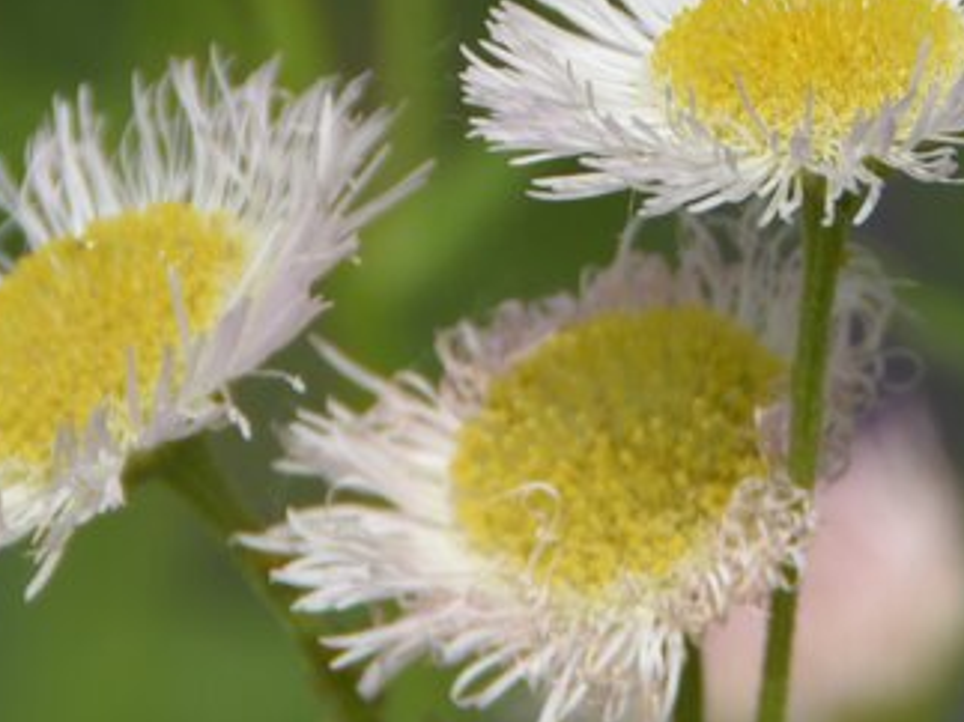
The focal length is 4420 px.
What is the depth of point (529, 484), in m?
0.13
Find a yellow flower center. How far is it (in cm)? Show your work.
Location: (616, 446)
Edge pixels: (470, 538), (765, 347)
Size in pixels = sqrt((765 - 470)**2 + (538 - 347)**2) = 351 px
Actual size ~ 1.1 cm
Distance from the camera = focal length * actual size / size in pixels = 4420 * 1.1 / 351 = 13.9 cm
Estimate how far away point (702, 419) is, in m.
0.13
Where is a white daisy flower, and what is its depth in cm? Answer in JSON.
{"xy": [804, 49], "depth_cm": 12.9}
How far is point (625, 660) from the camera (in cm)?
12.9
